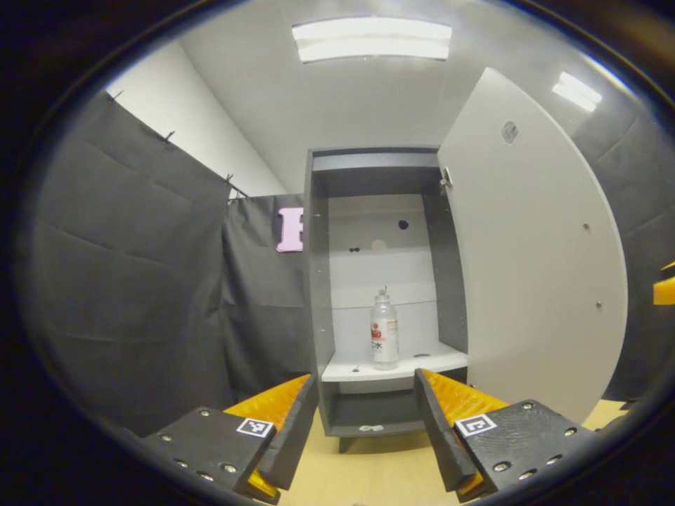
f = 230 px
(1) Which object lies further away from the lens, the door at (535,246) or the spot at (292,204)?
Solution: the spot at (292,204)
